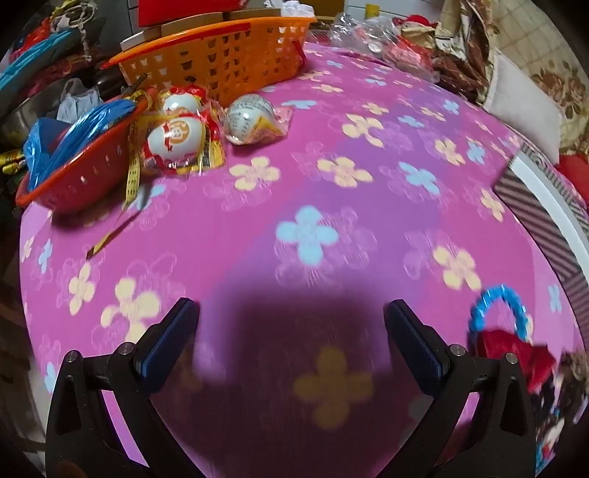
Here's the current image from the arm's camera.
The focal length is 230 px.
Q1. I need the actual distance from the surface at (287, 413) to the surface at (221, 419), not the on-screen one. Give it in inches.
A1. Roughly 1.3 inches in a straight line.

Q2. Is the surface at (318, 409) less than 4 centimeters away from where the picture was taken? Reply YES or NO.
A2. NO

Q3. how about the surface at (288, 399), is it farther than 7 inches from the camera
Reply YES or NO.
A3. NO

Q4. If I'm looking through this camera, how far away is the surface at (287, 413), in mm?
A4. 85 millimeters or so.

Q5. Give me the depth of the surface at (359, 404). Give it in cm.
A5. Estimated at 8.5 centimeters.

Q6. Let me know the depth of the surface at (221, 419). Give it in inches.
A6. It's about 3.2 inches away.

